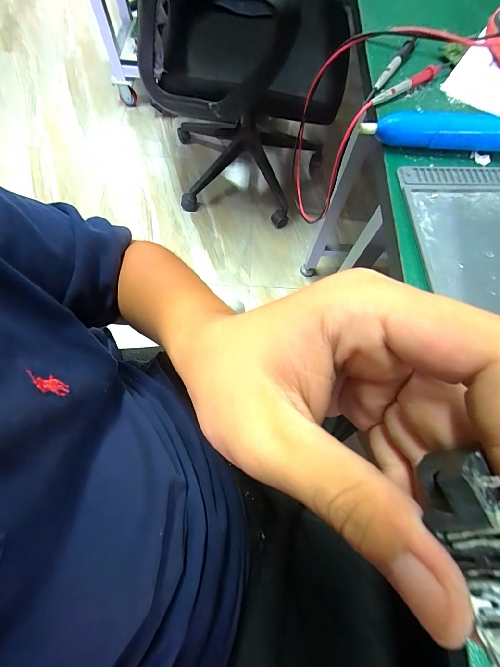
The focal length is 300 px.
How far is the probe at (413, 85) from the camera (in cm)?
31.5
